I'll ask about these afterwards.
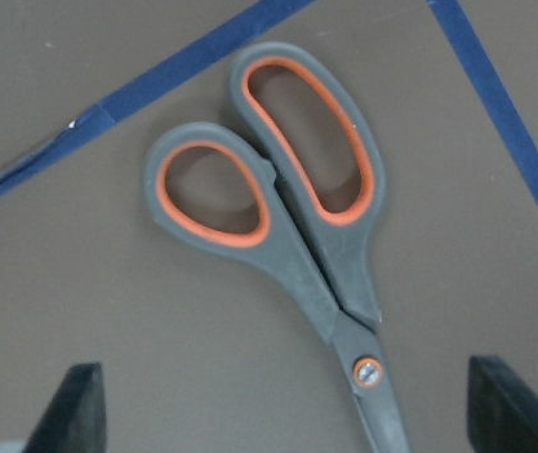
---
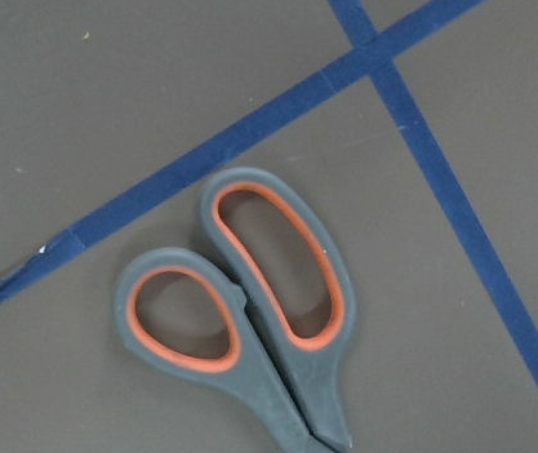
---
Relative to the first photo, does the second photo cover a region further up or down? up
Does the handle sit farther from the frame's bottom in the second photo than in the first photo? no
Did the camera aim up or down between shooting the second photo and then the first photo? down
